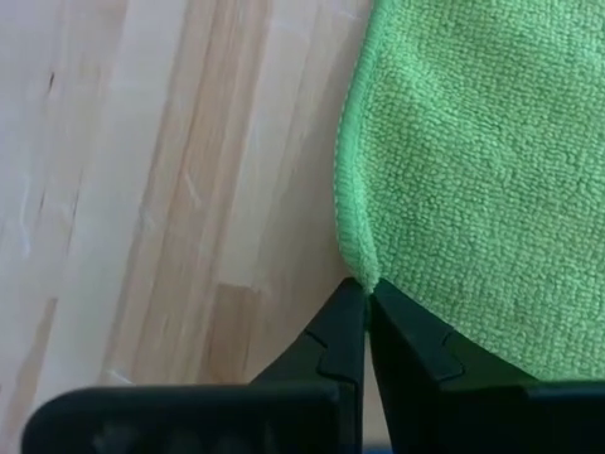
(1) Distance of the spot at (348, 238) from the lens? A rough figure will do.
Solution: 11 cm
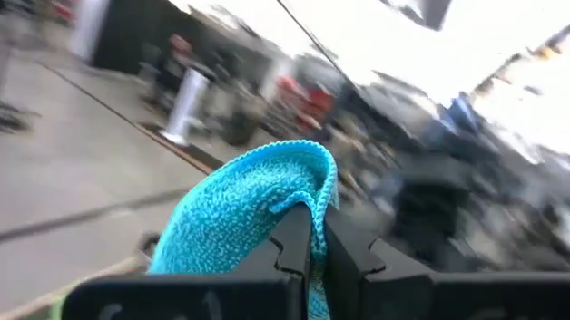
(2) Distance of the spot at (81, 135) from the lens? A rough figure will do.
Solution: 271 cm
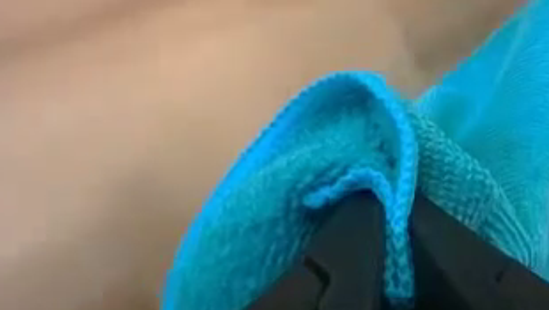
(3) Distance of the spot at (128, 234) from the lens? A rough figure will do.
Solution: 13 cm
